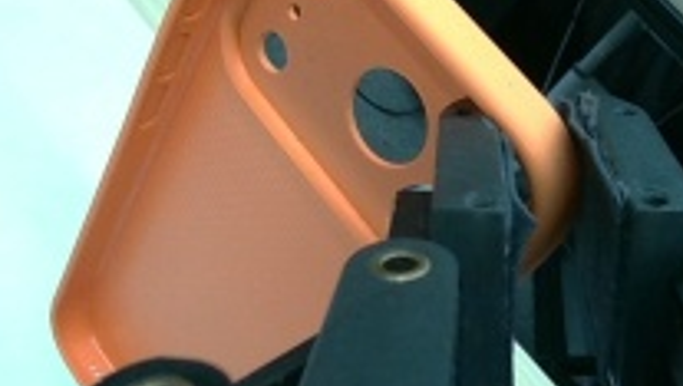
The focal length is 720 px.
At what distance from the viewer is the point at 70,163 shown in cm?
38.5

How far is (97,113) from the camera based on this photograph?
1.359 feet

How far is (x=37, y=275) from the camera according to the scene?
1.114ft

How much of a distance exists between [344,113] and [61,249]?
0.27 m

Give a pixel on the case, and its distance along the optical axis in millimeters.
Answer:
(275, 163), 133 millimeters

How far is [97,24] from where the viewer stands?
0.46m

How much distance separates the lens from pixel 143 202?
17.2cm

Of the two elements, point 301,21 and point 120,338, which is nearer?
point 301,21

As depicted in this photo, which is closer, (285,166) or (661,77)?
(285,166)

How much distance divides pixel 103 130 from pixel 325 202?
1.015 ft

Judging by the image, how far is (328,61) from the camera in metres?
0.11

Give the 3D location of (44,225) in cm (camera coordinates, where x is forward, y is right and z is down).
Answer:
(35.6, -13.0, 1.3)

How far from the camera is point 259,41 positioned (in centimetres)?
12.3

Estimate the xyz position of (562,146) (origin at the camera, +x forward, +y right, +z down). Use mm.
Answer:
(89, 28, -6)

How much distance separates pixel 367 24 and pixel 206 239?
7.6 centimetres

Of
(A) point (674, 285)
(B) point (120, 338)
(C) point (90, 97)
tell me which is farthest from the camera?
(C) point (90, 97)

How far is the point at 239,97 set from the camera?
0.422 feet

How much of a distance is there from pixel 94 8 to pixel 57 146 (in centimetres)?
12.1
